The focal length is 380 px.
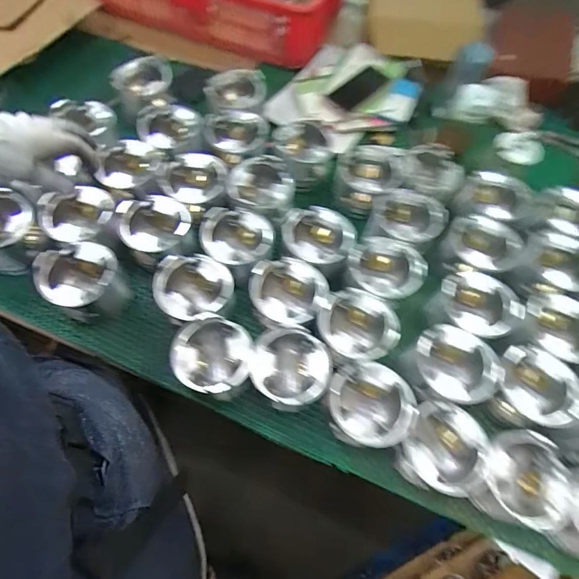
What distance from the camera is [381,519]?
107.0cm

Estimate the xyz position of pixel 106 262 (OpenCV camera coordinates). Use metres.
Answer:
(-0.290, -0.044, 0.605)

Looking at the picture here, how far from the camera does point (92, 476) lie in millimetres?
321

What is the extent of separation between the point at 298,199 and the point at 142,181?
310mm

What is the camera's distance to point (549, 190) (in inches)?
28.96

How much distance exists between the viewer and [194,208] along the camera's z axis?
2.276ft

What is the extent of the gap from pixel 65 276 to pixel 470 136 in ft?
2.88

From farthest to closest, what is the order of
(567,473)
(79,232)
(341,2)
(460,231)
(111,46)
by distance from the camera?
1. (341,2)
2. (111,46)
3. (460,231)
4. (79,232)
5. (567,473)

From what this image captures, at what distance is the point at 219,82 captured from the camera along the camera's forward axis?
78.9cm

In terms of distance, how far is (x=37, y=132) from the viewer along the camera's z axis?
42.1 centimetres

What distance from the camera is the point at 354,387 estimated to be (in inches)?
23.04

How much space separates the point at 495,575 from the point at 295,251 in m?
0.82

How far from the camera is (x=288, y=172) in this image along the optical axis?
2.340 feet

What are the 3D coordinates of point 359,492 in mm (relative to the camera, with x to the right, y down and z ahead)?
(199, 579, 1091)

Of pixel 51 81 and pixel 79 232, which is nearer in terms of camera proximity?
pixel 79 232

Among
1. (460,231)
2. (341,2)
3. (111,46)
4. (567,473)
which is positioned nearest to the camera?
(567,473)

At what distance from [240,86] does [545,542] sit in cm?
93.9

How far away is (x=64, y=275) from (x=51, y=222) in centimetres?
9.0

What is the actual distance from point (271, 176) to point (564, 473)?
650 millimetres

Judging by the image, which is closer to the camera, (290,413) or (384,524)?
(290,413)

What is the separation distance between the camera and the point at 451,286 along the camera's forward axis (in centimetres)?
65.5

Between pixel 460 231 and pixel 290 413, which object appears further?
pixel 460 231

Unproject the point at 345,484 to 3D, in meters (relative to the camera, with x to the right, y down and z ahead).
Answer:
(0.162, 0.562, 1.100)
